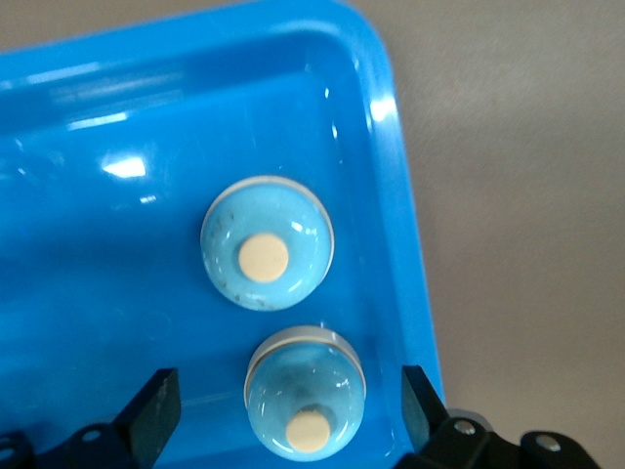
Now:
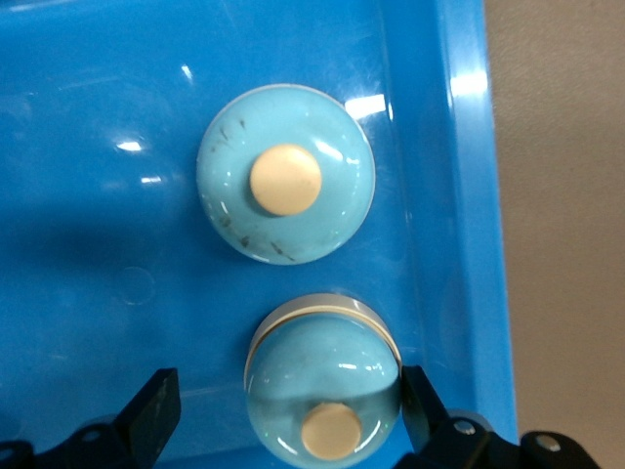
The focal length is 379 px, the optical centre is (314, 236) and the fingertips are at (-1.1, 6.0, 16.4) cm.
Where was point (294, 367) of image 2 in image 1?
[281, 385]
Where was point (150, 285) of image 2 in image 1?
[168, 325]
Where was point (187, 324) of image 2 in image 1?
[197, 351]
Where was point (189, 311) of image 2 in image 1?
[199, 341]
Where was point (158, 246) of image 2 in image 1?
[173, 294]
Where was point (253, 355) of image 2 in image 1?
[251, 374]
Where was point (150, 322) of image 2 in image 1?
[168, 351]
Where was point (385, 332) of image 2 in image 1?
[353, 354]
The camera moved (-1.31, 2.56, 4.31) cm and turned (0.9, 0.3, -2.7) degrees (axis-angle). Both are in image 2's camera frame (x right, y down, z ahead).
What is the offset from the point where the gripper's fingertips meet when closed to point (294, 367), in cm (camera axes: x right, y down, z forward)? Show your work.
Match in image 1: (281, 385)
Lens distortion: small
Without the rotation = (281, 385) rotated by (-0.9, -0.3, 2.7) degrees = (272, 390)
Disparity in y = 390 − 367 = 23 px
Pixels from centre = 390 − 236 = 154 px
Depth = (focal length × move down − pixels from centre × move ahead) ÷ disparity = (379 × 2.56 − 154 × 4.31) ÷ 23 = (970.24 − 663.74) ÷ 23 = 306.5 ÷ 23 = 13.3 cm
Right of the camera = (x − centre x) × depth ÷ focal length = (294 − 314) × 13.3 ÷ 379 = -0.7 cm
Down from the camera = (y − centre y) × depth ÷ focal length = (367 − 236) × 13.3 ÷ 379 = 4.6 cm
From the fingertips = (right, down, depth) − fingertips = (-0.7, 4.6, 13.3) − (-1.1, 6.0, 16.4) = (0.4, -1.4, -3.1) cm
Is that point where the fingertips would close? maybe
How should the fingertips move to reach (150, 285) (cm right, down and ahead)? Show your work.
Match in image 1: (168, 325)
Lens distortion: small
Without the rotation = (168, 325) rotated by (-0.9, -0.3, 2.7) degrees = (161, 324)
Disparity in y = 324 − 285 = 39 px
Pixels from centre = 324 − 236 = 88 px
Depth = (focal length × move down − pixels from centre × move ahead) ÷ disparity = (379 × 2.56 − 88 × 4.31) ÷ 39 = (970.24 − 379.28) ÷ 39 = 590.96 ÷ 39 = 15.2 cm
Right of the camera = (x − centre x) × depth ÷ focal length = (150 − 314) × 15.2 ÷ 379 = -6.6 cm
Down from the camera = (y − centre y) × depth ÷ focal length = (285 − 236) × 15.2 ÷ 379 = 2.0 cm
From the fingertips = (right, down, depth) − fingertips = (-6.6, 2.0, 15.2) − (-1.1, 6.0, 16.4) = (-5.5, -4.0, -1.2) cm
Is that point where the fingertips would close? no
